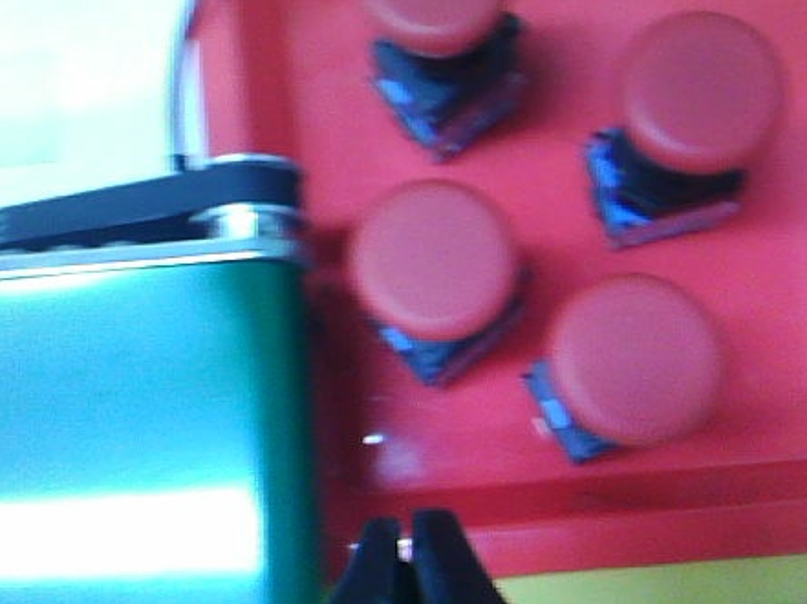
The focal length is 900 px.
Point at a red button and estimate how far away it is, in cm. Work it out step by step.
Pixel: (703, 92)
Edge pixels: (623, 93), (784, 93)
Size in pixels = 784 - 623 = 161 px
Physical size: about 3.5 cm
Depth = focal length * physical size / size in pixels = 900 * 3.5 / 161 = 19.6 cm
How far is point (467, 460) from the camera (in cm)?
27.1
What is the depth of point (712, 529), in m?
0.235
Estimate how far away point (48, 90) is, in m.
0.304
